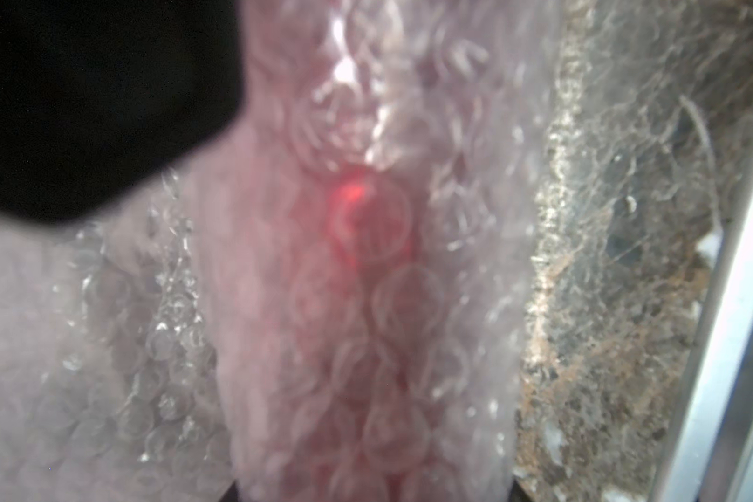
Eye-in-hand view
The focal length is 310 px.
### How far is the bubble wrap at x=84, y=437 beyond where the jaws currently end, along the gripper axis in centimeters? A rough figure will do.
3 centimeters

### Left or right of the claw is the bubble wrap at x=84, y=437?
left

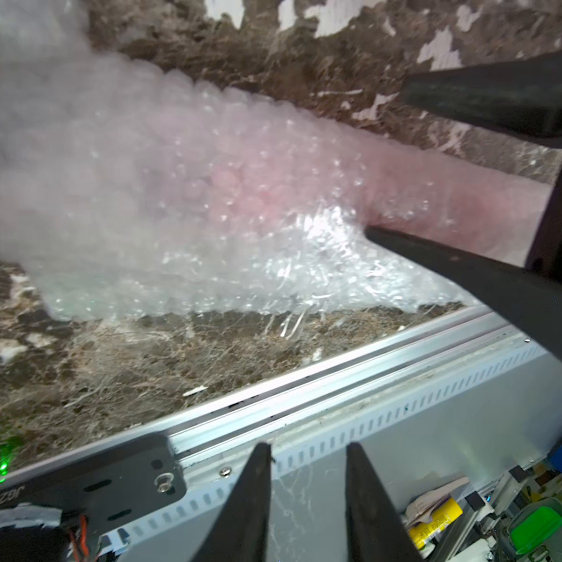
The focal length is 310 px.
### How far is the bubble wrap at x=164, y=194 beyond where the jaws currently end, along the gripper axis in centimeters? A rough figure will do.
3 centimeters

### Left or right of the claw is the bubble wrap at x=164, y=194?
left

